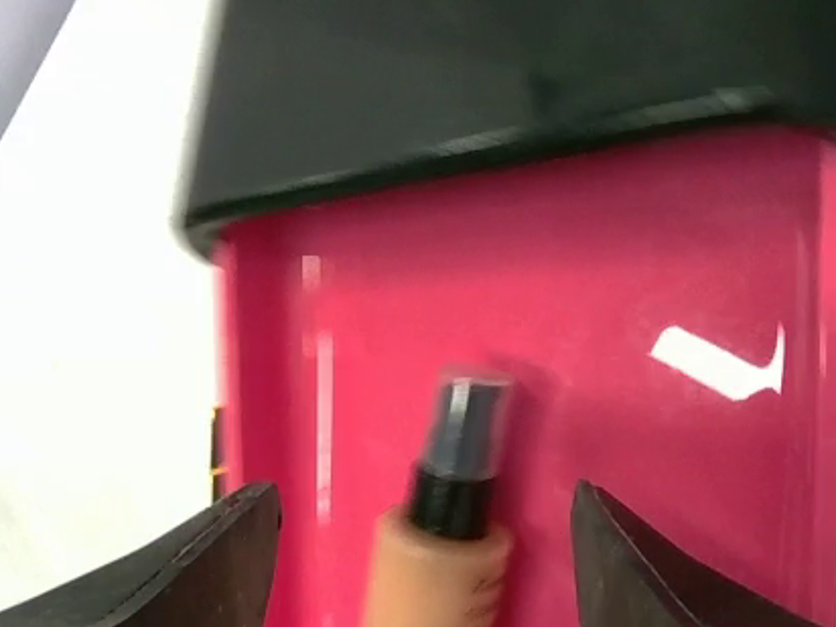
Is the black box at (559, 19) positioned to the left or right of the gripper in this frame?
right
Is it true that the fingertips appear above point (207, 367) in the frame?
no
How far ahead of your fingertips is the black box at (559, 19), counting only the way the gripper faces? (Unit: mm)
101
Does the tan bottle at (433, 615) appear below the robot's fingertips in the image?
yes
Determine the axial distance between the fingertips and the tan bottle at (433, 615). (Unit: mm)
12
